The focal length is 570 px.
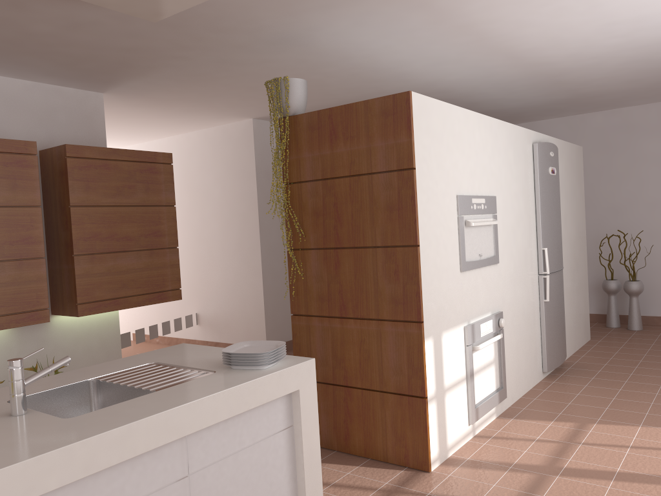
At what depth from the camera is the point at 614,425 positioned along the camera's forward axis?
139 inches

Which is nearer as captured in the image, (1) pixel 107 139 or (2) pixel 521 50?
(2) pixel 521 50

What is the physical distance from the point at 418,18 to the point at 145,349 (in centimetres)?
509

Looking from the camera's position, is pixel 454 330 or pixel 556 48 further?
pixel 556 48

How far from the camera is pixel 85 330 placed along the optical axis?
14.5ft

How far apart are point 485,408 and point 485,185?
142 centimetres

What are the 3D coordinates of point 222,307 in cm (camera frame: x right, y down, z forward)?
(-121, 66, 640)

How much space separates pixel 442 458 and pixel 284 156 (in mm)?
1948

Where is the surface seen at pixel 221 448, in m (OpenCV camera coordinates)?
(-0.37, 0.68, 1.95)

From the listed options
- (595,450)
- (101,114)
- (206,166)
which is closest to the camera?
(595,450)

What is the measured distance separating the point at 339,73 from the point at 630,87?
3.04m

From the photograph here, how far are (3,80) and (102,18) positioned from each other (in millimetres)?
1420

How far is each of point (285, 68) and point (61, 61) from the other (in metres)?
1.50

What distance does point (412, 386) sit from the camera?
3046 millimetres

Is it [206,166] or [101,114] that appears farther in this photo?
[206,166]

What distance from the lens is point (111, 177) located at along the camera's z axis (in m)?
4.22

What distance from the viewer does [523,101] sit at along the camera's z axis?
5895 millimetres

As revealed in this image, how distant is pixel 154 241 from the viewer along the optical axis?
14.8ft

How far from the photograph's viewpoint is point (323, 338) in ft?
11.1

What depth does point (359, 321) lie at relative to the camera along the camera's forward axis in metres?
3.22

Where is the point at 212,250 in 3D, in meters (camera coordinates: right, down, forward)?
(-1.33, 0.03, 6.45)

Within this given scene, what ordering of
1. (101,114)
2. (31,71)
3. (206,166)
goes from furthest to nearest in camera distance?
(206,166), (101,114), (31,71)

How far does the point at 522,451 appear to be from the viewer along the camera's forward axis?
3.23 metres
